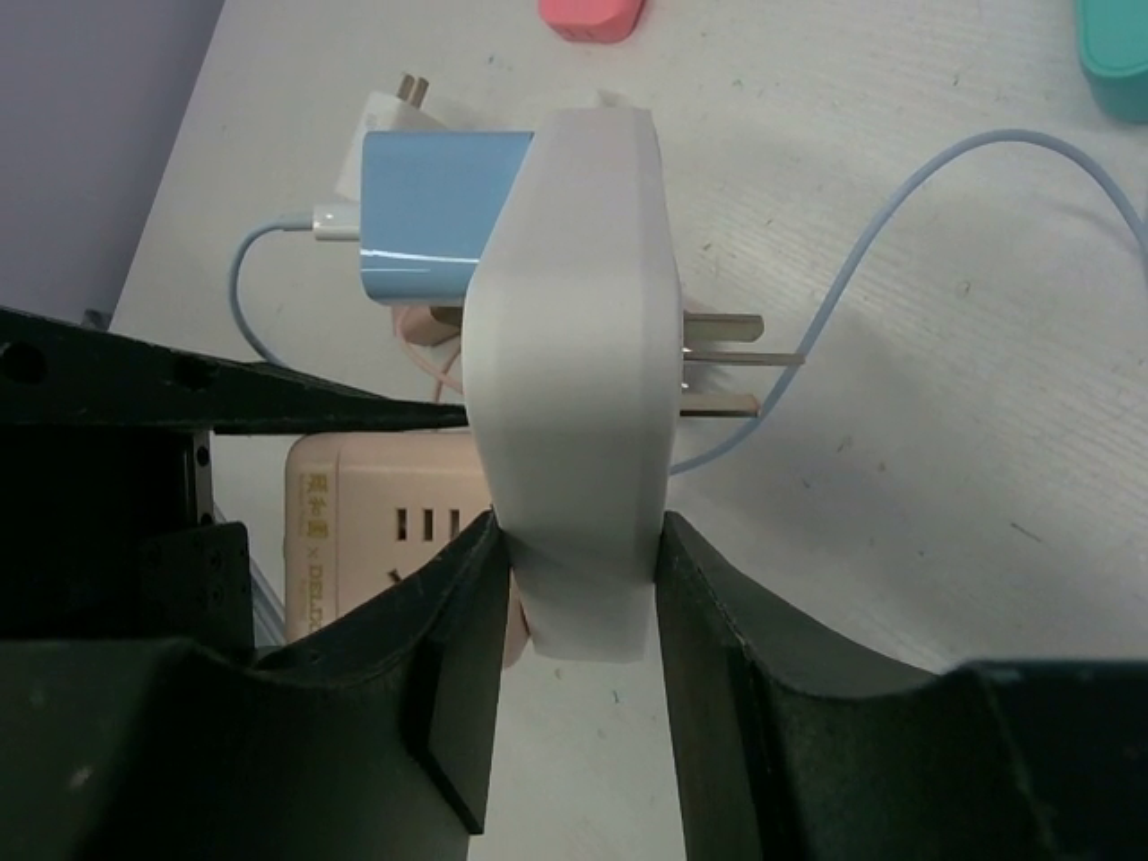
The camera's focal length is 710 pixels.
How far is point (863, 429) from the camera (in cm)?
25.0
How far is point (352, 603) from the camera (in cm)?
16.7
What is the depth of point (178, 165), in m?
0.608
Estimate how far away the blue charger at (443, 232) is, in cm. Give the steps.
Actual span ~ 4.2 cm
Endpoints: (442, 303), (446, 129)
Span in pixels = sqrt((446 - 442)**2 + (303 - 129)**2) = 174 px
Distance from the camera = focal length * actual span / span in pixels = 710 * 4.2 / 174 = 17.1 cm
